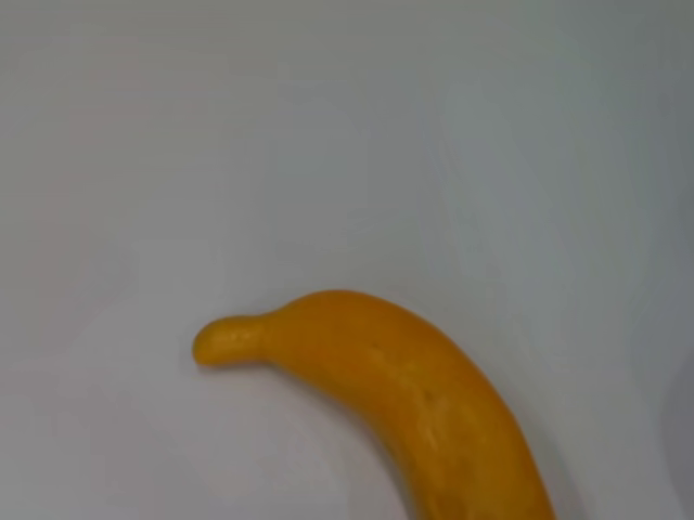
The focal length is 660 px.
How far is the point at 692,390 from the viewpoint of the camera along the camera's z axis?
21.2cm
